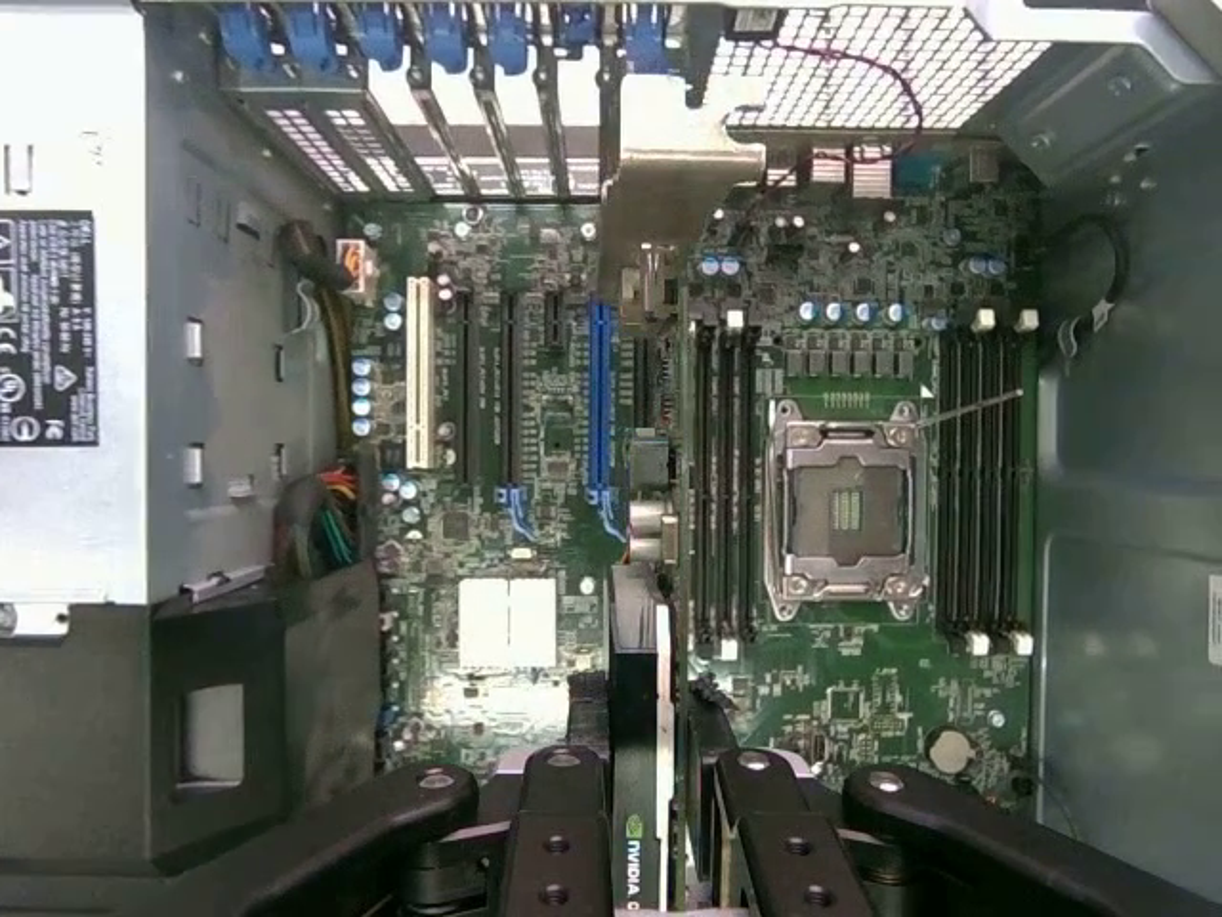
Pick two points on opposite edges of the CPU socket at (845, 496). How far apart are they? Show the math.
Real size ≈ 8.4 cm
Edge pixels: (845, 421), (845, 600)
Size in the image = 600 - 421 = 179 px
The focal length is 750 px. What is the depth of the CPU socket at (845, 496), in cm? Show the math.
Depth = focal length × real size / size in the image = 750 × 8.4 / 179 = 35.2 cm
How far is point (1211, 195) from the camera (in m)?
0.25
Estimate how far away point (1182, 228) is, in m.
0.26
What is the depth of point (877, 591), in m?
0.35
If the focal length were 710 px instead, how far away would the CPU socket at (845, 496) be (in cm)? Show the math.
Depth = focal length × real size / size in the image = 710 × 8.4 / 179 = 33.3 cm
